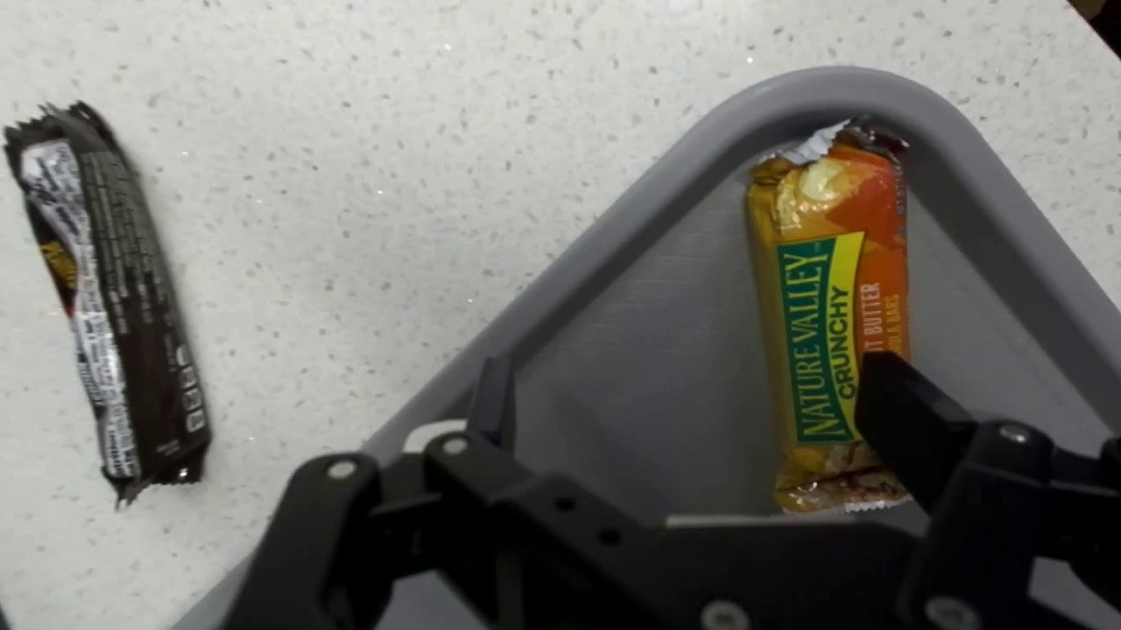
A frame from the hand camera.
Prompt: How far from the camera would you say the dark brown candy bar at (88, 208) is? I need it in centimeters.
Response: approximately 19.5cm

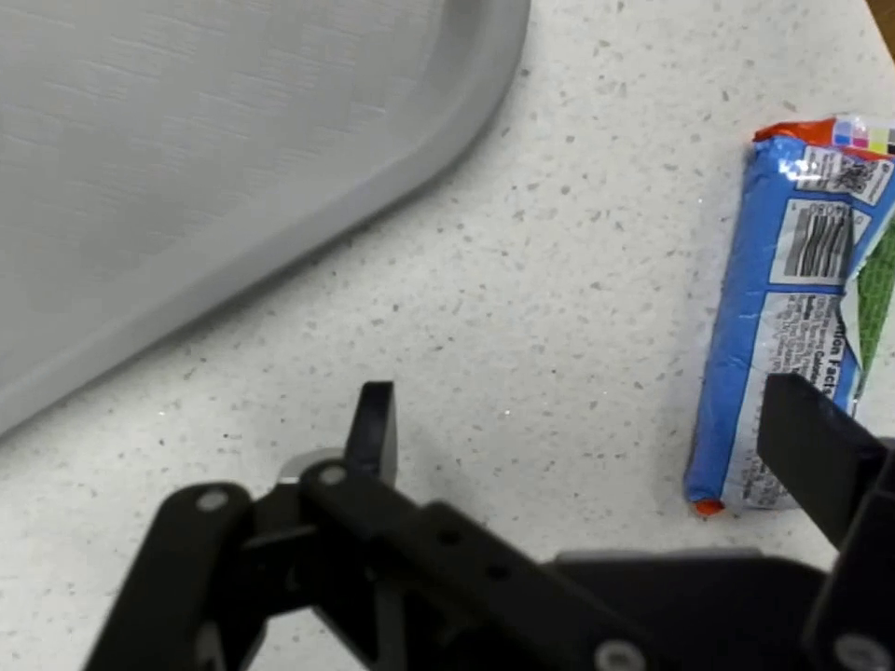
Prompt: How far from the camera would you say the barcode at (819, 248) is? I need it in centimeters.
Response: approximately 18.7cm

